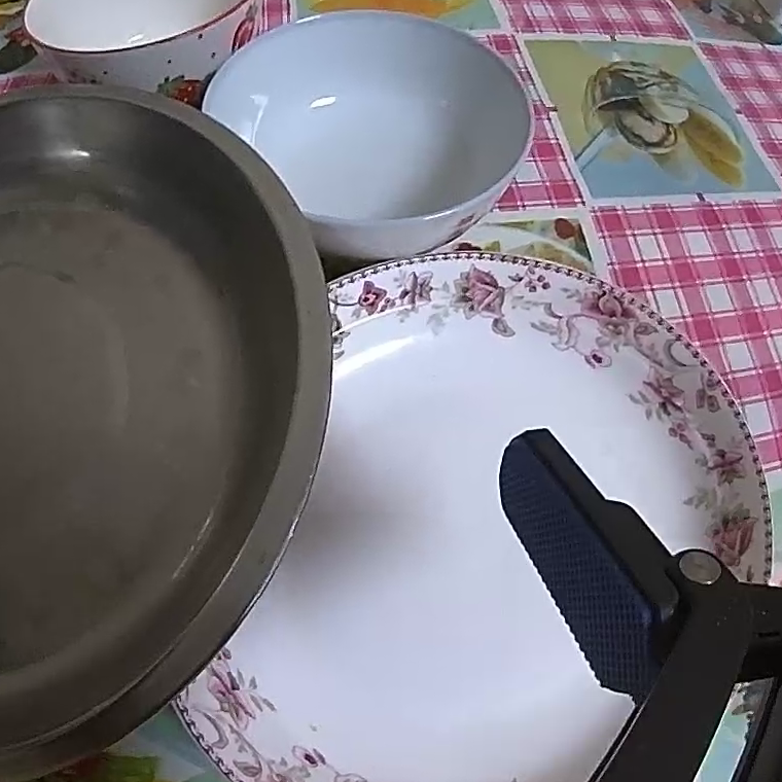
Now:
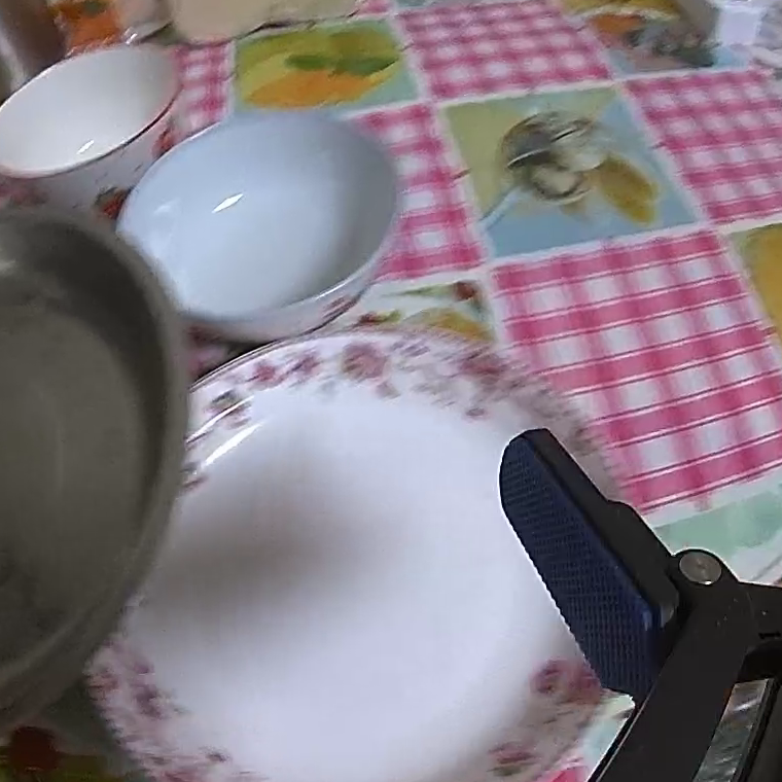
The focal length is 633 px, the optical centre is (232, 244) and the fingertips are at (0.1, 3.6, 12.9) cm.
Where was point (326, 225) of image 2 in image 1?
[429, 139]
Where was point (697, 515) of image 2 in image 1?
out of view
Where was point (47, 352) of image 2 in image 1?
[100, 258]
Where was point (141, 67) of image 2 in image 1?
out of view
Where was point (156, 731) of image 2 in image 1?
[244, 732]
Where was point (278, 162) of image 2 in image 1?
[378, 63]
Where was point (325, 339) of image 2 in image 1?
[438, 263]
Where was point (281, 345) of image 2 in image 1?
[390, 266]
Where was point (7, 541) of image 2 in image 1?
[47, 491]
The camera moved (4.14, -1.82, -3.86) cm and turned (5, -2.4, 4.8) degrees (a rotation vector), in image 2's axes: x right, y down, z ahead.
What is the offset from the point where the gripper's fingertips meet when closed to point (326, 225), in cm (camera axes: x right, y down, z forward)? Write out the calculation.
Match in image 1: (429, 139)
Lens distortion: small
Without the rotation = (429, 139) rotated by (-5, 2.4, -4.8) degrees = (449, 177)
Shift in x = 449 - 326 = 123 px
Pixels from centre = 449 - 232 = 217 px
Depth = (focal length × move right - pixels from centre × move ahead) / shift = (633 × 4.14 - 217 × (-3.86)) / 123 = (2620.62 - (-837.62)) / 123 = 3458.24 / 123 = 28.1 cm
Right of the camera = (x - centre x) × depth / focal length = (326 - 232) × 28.1 / 633 = 4.2 cm
Down from the camera = (y - centre y) × depth / focal length = (225 - 244) × 28.1 / 633 = -0.8 cm
Offset = (right, down, depth) - fingertips = (4.2, -0.8, 28.1) - (0.1, 3.6, 12.9) = (4.1, -4.4, 15.2) cm
Between the fingers? no
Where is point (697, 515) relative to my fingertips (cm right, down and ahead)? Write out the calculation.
Match in image 1: out of view, so can't triangulate
Depth by eye ≈ 16.5 cm
Right of the camera ≈ 16.6 cm
Down from the camera ≈ 9.7 cm
Offset = (right, down, depth) - fingertips = (16.6, 9.7, 16.5) - (0.1, 3.6, 12.9) = (16.5, 6.1, 3.6) cm
Between the fingers? no
